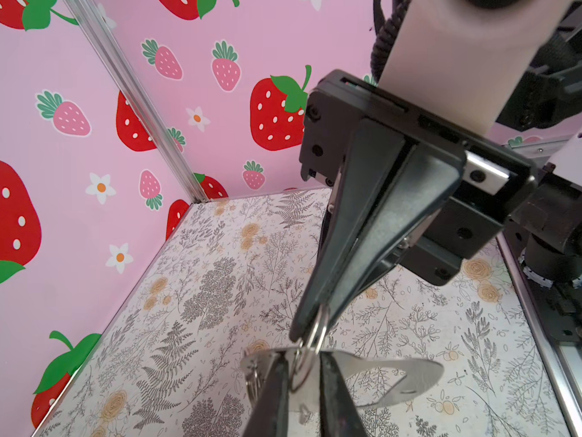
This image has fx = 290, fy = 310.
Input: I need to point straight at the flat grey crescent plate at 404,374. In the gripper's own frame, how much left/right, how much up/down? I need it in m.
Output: 0.126 m right; 0.245 m down
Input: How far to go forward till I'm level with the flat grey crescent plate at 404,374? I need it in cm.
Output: 16.8 cm
